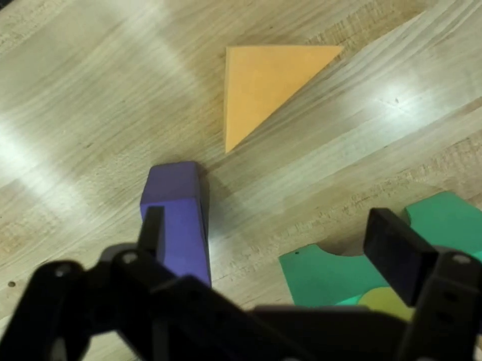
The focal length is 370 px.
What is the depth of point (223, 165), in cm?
30.7
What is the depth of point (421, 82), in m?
0.283
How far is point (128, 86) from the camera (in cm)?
28.5
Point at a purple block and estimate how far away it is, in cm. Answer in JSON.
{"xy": [172, 192], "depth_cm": 24.4}
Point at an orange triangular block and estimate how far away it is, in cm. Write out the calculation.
Position in the image: (268, 70)
Edges: (236, 46), (285, 101)
Span in pixels = sqrt((285 - 236)**2 + (101 - 46)**2) = 74 px
Real span ~ 4.9 cm
Depth = focal length * real span / span in pixels = 370 * 4.9 / 74 = 24.5 cm
